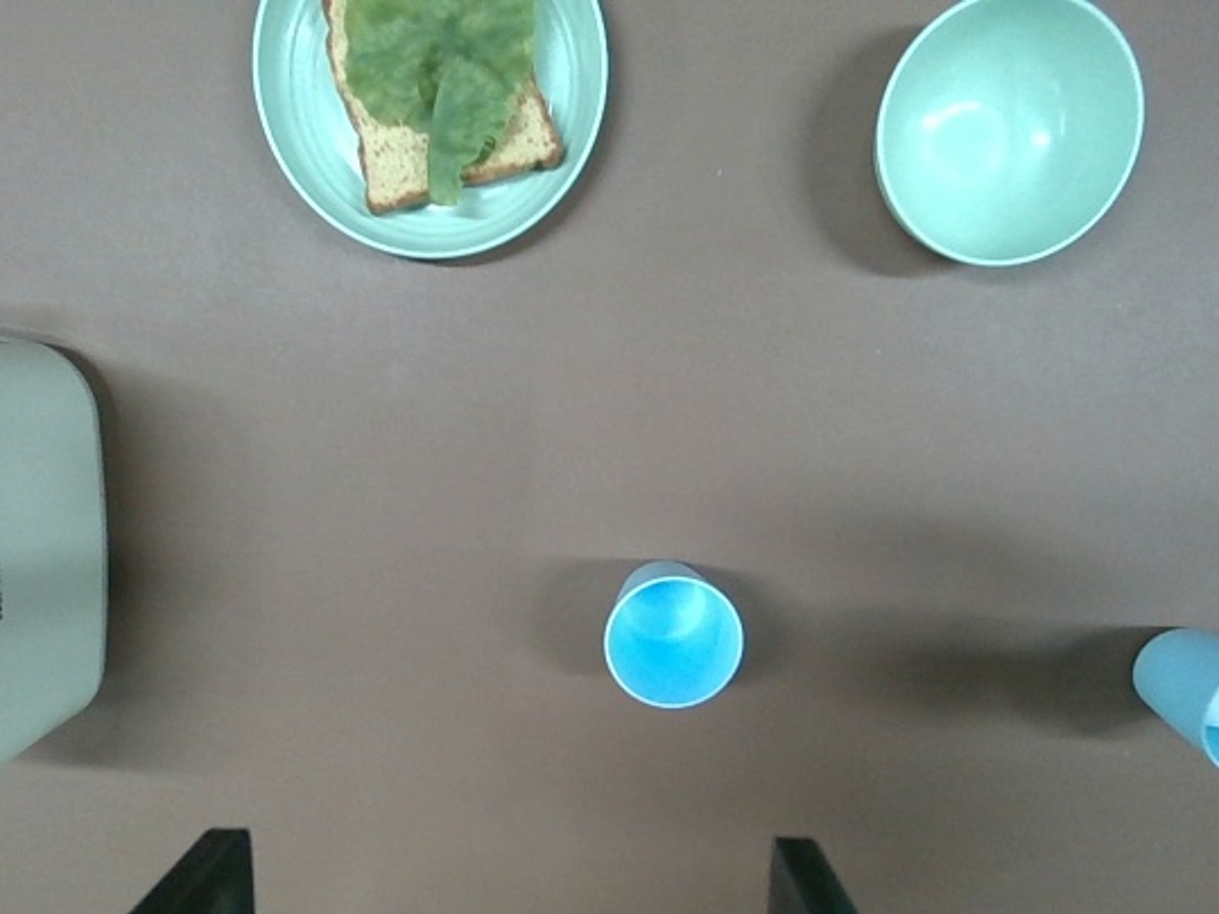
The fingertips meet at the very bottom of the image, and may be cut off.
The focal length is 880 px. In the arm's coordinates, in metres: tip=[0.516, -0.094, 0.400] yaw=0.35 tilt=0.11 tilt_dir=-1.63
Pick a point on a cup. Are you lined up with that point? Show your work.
Cup: at (675, 632)
Going straight down, the gripper lands at: (578, 533)
Offset right in the picture ≈ 0.061 m
Offset up in the picture ≈ -0.065 m
Picture right, in the arm's axes = (cos(yaw), sin(yaw)) = (cos(0.35), sin(0.35)) = (0.939, 0.343)
Picture up, in the arm's axes = (-sin(yaw), cos(yaw)) = (-0.343, 0.939)
Move = offset right × picture right + offset up × picture up = 0.061 × (0.939, 0.343) + (-0.065) × (-0.343, 0.939) = (0.080, -0.040) m
Goal = tip + move = (0.516, -0.094) + (0.080, -0.040) = (0.596, -0.134) m
Distance to move = √(0.080² + (-0.040)²) = 0.089 m
Lined up (within 0.02 m)? 0.089 ≥ 0.02, so no
